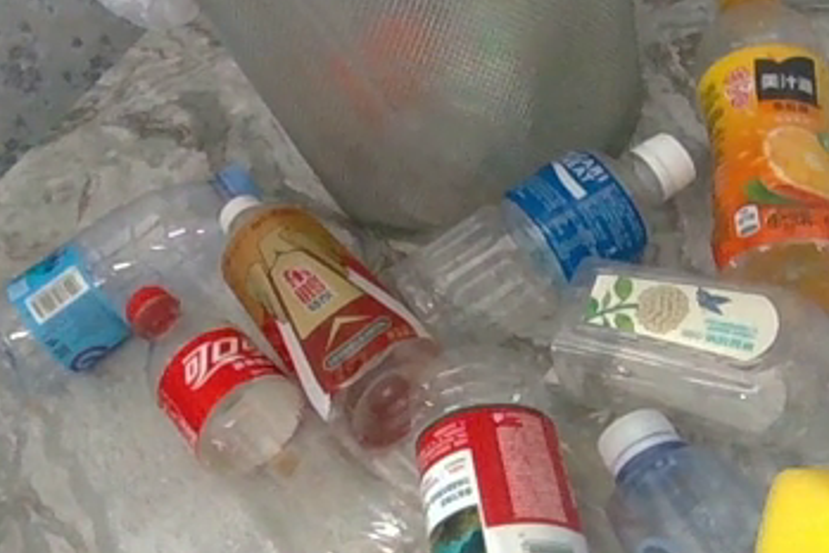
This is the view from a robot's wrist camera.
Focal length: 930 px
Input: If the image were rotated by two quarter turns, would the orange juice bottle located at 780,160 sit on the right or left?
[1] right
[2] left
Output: 2
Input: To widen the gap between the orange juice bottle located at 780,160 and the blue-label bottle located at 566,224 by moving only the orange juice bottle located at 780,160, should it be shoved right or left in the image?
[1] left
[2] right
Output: 2
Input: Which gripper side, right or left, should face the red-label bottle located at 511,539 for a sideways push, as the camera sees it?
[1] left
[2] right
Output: 2
